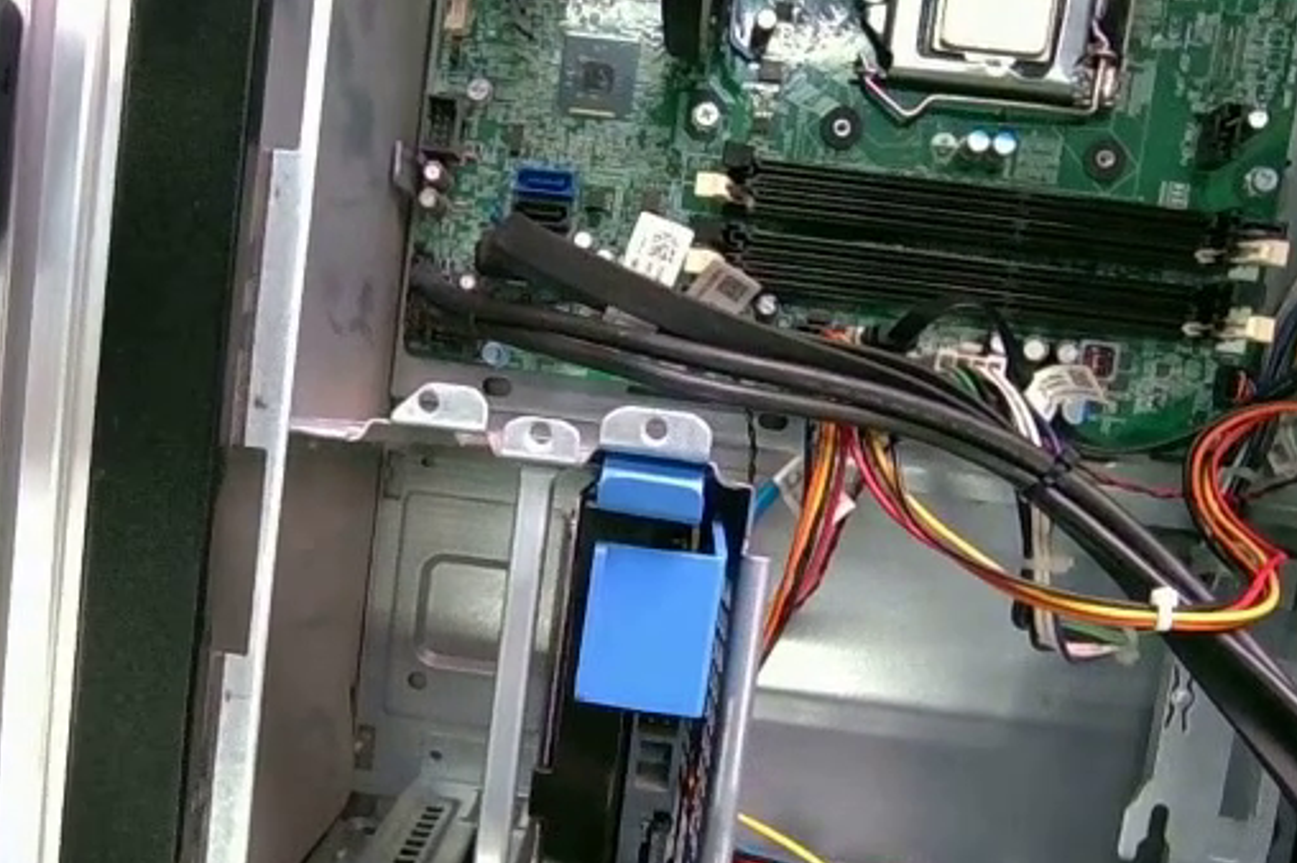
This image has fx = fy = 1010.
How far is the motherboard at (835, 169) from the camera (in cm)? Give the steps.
True size ≈ 25.0 cm
Edges: (414, 169), (1285, 169)
Apparent size = 1285 − 414 = 871 px
Depth = focal length × true size / apparent size = 1010 × 25.0 / 871 = 29.0 cm
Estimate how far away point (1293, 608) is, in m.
0.26
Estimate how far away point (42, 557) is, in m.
0.34
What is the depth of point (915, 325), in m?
0.28
